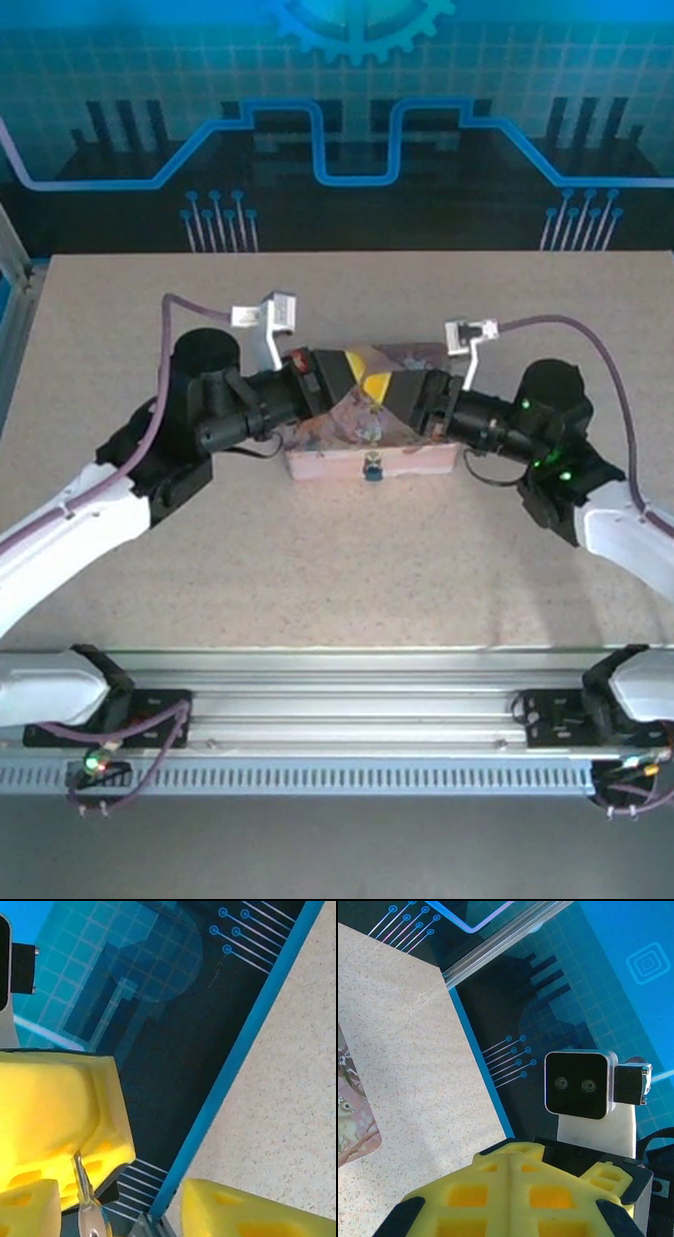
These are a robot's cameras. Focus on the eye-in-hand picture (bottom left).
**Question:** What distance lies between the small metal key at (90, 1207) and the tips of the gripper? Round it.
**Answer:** 1 centimeter

